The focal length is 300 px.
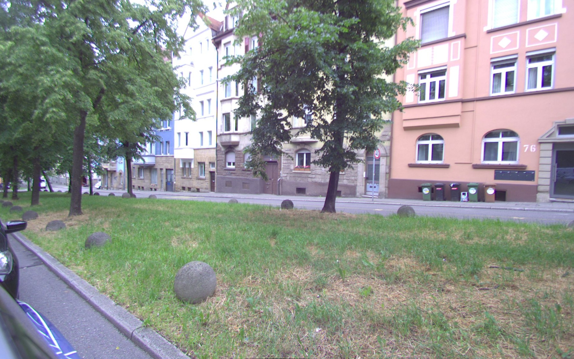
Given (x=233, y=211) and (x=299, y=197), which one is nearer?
(x=233, y=211)

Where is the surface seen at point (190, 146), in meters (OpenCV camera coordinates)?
(-10.07, -3.39, 32.80)

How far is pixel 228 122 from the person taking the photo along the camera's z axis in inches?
1203

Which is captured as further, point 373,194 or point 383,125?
point 373,194

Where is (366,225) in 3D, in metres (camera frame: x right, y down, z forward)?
(1.93, 1.06, 6.91)

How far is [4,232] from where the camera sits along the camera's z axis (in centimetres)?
344

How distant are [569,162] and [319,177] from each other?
1309cm

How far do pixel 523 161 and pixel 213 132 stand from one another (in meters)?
24.8

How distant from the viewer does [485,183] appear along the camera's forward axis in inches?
564

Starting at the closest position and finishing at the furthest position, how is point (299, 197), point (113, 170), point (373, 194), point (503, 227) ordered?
point (503, 227), point (373, 194), point (299, 197), point (113, 170)

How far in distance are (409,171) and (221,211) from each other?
39.6 ft

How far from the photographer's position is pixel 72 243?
20.8 feet

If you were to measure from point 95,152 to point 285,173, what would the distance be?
49.6 ft

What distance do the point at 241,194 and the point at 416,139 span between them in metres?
15.8

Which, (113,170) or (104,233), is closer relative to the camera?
(104,233)

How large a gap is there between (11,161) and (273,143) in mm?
25673

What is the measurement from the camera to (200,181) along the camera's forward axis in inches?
1263

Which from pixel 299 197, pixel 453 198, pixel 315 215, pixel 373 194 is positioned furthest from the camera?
pixel 299 197

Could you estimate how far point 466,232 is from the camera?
5822 mm

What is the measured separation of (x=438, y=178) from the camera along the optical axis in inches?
640

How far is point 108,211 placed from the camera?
1175 cm

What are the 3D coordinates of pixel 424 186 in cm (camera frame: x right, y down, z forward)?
(766, 43, 1610)

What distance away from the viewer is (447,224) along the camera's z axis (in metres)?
6.57
